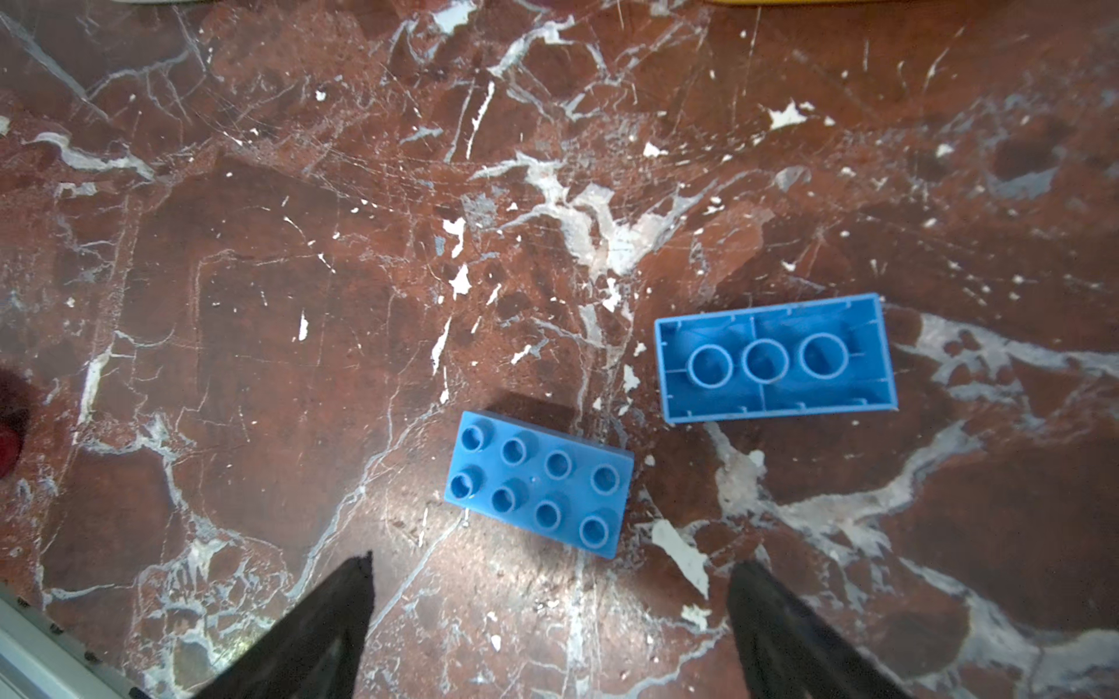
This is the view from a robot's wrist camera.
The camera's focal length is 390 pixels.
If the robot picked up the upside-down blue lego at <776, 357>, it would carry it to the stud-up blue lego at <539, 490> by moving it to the left in the frame.
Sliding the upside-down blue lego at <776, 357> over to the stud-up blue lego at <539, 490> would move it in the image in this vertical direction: down.
